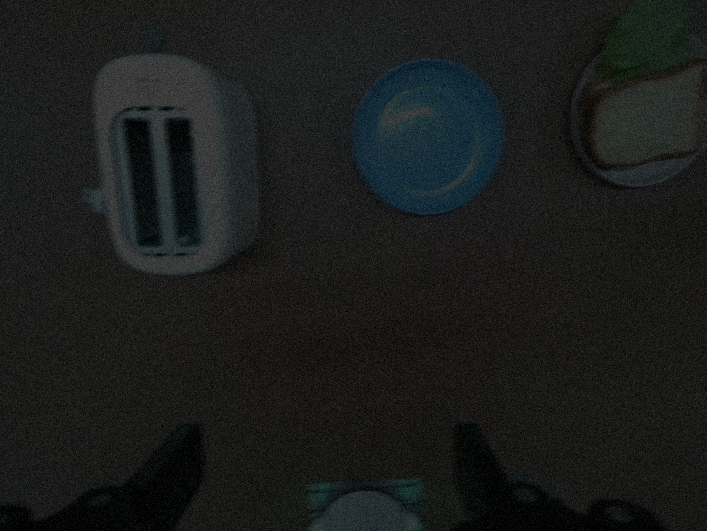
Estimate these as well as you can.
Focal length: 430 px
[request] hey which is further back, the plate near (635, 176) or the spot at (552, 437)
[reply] spot at (552, 437)
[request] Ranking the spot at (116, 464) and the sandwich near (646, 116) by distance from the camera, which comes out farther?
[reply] spot at (116, 464)
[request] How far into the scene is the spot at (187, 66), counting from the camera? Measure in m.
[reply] 0.413
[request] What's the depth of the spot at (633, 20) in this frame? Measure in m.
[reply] 0.520
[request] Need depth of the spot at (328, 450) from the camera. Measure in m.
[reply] 0.702
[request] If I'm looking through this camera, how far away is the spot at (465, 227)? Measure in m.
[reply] 0.619
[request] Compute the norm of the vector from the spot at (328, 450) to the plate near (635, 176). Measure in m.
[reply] 0.620
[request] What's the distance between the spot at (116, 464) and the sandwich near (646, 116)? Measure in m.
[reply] 0.936
